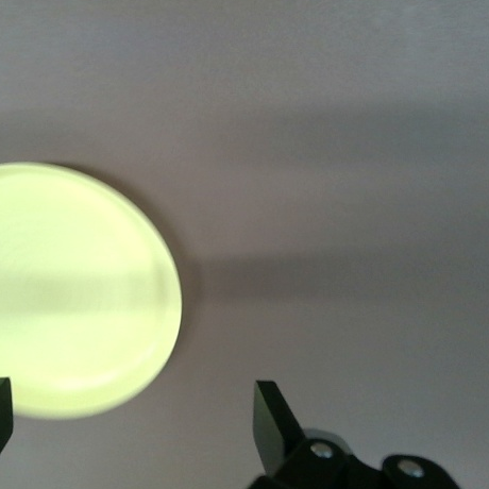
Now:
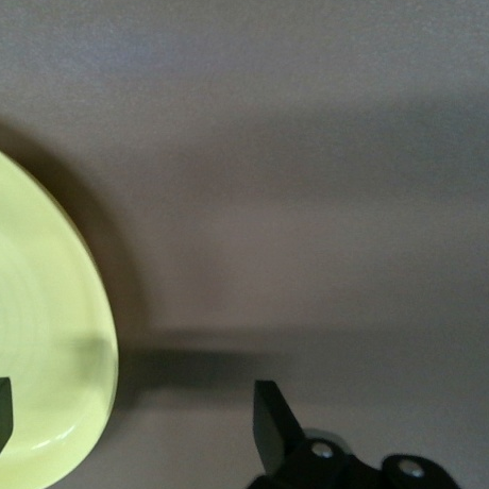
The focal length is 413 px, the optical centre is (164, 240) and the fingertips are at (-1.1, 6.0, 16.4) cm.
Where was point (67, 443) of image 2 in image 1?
[150, 360]
